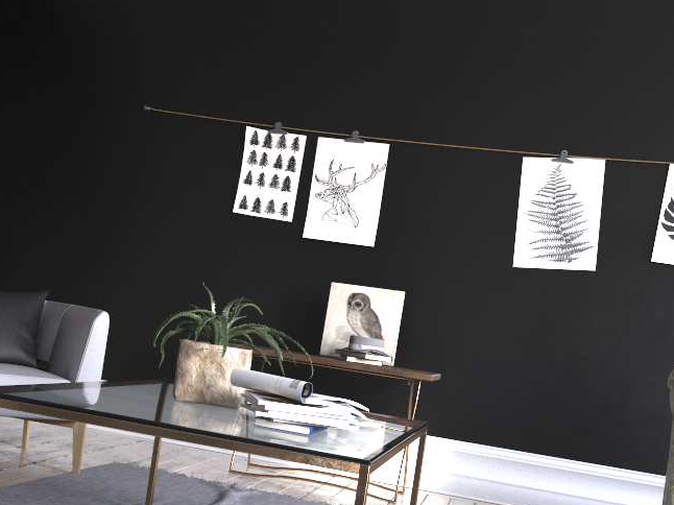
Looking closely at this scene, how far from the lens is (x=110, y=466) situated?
4.61m

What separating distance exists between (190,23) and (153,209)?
1.24 metres

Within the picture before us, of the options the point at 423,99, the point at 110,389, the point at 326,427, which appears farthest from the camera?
the point at 423,99

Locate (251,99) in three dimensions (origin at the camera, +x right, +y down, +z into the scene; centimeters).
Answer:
(-55, -98, 604)

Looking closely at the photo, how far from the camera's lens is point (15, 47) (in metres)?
6.42

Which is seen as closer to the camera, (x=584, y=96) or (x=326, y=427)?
(x=326, y=427)

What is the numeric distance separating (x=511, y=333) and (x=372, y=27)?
6.85 feet

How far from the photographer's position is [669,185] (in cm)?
548

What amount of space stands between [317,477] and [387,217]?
1.65m

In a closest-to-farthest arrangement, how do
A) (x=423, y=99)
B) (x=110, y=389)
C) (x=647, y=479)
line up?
1. (x=110, y=389)
2. (x=647, y=479)
3. (x=423, y=99)

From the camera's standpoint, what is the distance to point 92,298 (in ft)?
20.0

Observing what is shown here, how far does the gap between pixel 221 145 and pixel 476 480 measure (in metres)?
2.65

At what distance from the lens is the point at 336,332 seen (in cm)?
545

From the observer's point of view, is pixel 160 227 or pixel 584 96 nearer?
pixel 584 96

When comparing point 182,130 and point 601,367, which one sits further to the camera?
point 182,130

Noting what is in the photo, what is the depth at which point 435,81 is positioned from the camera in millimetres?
5831

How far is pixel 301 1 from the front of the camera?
6.06 m

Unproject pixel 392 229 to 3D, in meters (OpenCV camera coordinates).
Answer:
(0.34, -0.14, 5.77)

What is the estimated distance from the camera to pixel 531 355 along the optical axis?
5529mm

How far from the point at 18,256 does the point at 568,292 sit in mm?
3617

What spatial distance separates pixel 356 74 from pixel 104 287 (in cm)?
214

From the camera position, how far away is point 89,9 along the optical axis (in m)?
6.35

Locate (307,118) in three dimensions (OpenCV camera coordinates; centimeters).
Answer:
(-19, -85, 596)
